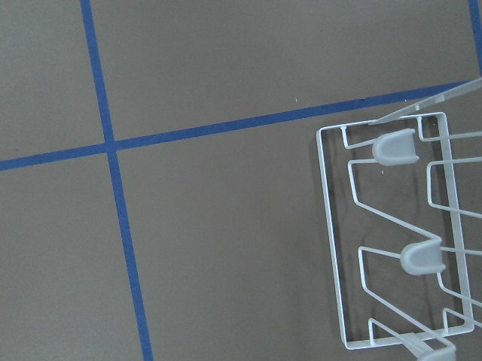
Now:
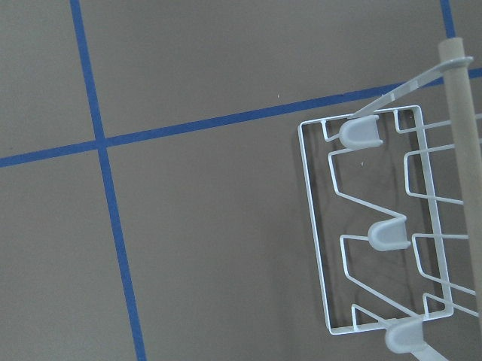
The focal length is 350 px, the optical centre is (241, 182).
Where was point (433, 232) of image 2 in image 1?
[455, 245]
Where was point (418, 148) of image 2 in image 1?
[441, 158]
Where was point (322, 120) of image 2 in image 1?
[342, 126]
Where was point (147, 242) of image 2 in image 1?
[157, 250]
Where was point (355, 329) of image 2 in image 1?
[372, 344]
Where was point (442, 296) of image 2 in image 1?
[462, 312]
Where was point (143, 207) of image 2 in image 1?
[153, 214]
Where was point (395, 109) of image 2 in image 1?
[419, 116]
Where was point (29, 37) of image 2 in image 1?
[37, 33]
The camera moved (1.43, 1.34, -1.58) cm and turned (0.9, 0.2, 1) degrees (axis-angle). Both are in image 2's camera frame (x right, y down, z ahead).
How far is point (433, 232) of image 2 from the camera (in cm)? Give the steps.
Same point in image 1: (455, 245)
Lens distortion: small
Corrected for the turn = (455, 245) rotated by (-0.9, -0.2, -1) degrees = (455, 247)
Shift in x = 455 - 433 = 22 px
Pixels from centre = 455 - 241 = 214 px
Depth = (focal length * move right - pixels from centre * move ahead) / shift = (350 * 1.43 - 214 * (-1.58)) / 22 = (500.5 - (-338.12)) / 22 = 838.62 / 22 = 38.1 cm
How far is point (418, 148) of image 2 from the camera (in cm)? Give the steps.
Same point in image 1: (441, 158)
Lens distortion: small
Corrected for the turn = (441, 158) rotated by (-0.9, -0.2, -1) degrees = (439, 160)
Shift in x = 439 - 418 = 21 px
Pixels from centre = 439 - 241 = 198 px
Depth = (focal length * move right - pixels from centre * move ahead) / shift = (350 * 1.43 - 198 * (-1.58)) / 21 = (500.5 - (-312.84)) / 21 = 813.34 / 21 = 38.7 cm
